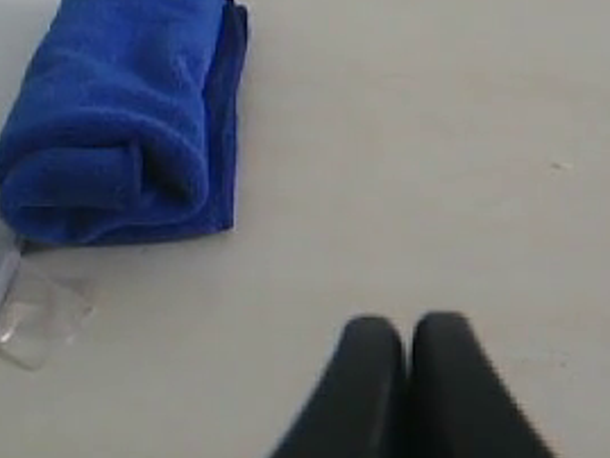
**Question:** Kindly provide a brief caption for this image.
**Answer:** Folded blue cloth before a dark gripper

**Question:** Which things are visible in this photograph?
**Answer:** A folded blue cloth, a clear transparent object, a pale surface and two dark gripper fingers are visible.

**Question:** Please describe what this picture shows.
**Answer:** A folded blue cloth lies on a pale surface beside a partly visible clear object, with two dark gripper fingers at the bottom edge of the picture.

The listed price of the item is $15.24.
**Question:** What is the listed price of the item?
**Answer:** $15.24

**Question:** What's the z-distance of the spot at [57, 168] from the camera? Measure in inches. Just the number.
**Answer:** 14.6

